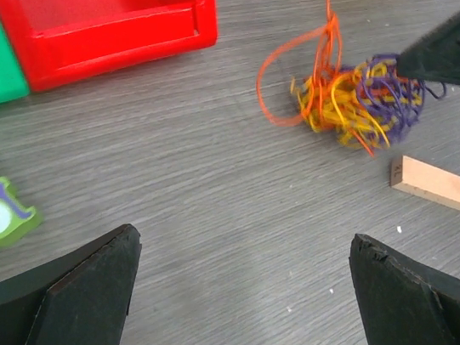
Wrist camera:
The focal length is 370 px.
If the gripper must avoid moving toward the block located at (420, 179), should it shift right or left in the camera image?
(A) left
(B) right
A
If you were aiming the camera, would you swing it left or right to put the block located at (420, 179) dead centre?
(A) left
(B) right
B
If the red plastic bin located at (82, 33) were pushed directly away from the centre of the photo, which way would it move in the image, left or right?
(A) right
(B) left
B
